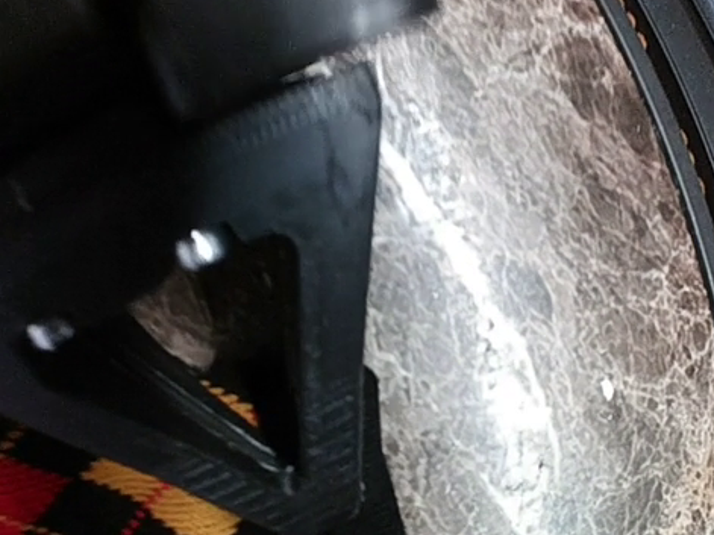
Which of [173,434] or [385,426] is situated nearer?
[173,434]

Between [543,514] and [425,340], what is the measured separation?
0.052 meters

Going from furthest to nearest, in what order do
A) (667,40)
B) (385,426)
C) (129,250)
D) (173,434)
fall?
(667,40) > (385,426) > (173,434) > (129,250)

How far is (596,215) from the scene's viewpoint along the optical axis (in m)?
0.124

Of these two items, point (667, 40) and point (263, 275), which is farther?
point (667, 40)

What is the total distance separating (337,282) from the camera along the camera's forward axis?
0.207 feet

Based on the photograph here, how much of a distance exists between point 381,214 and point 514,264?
0.110 ft

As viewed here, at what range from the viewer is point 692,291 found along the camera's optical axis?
12.3cm

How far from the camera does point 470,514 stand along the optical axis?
4.25 inches

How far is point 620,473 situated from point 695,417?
2.9 cm

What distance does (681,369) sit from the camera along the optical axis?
4.69 inches

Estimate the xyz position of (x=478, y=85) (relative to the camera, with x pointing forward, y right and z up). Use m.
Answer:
(0.127, 0.031, 0.047)

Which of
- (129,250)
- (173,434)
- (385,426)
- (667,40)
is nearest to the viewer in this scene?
(129,250)

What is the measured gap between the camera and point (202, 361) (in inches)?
4.27

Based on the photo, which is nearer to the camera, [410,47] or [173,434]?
[173,434]

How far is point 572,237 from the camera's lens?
0.122 meters

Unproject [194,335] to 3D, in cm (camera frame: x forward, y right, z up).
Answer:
(10.9, -3.5, -1.5)

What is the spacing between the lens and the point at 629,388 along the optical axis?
0.117 metres

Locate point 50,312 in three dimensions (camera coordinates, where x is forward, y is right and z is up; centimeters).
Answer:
(5.0, -3.3, -0.4)

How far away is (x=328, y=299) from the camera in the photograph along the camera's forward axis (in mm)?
64

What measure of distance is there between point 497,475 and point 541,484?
12 millimetres
